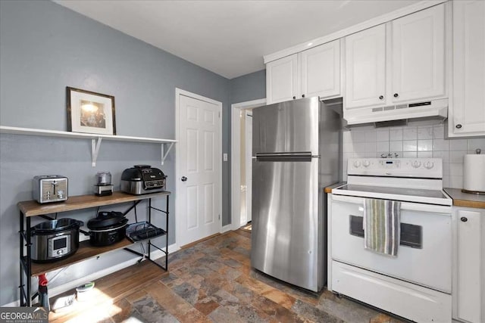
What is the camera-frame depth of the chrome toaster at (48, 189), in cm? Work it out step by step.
Edge pixels: (32, 189), (68, 189)
Physical size parallel to the image plane ≈ 26.7 cm
Size in the image = 68 - 32 = 36 px
Focal length ≈ 210 px
Distance = focal length * physical size / size in the image = 210 * 26.7 / 36 = 155.8 cm
